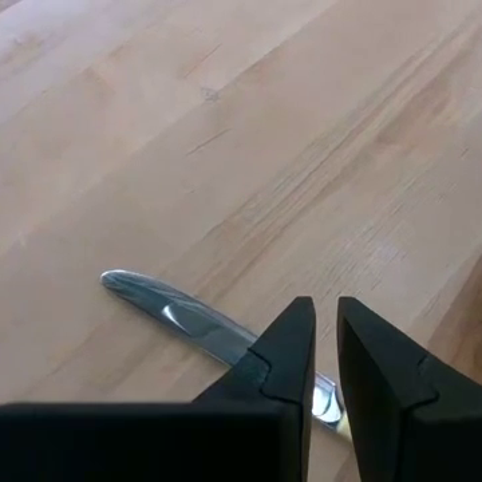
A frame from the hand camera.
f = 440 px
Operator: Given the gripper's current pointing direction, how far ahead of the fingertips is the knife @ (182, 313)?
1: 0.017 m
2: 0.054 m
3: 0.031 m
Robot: 2
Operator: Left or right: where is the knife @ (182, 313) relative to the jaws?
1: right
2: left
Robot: 2
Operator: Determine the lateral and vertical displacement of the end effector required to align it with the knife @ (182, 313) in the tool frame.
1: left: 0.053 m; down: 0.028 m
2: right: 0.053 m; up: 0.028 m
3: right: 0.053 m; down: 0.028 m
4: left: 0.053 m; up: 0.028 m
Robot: 1
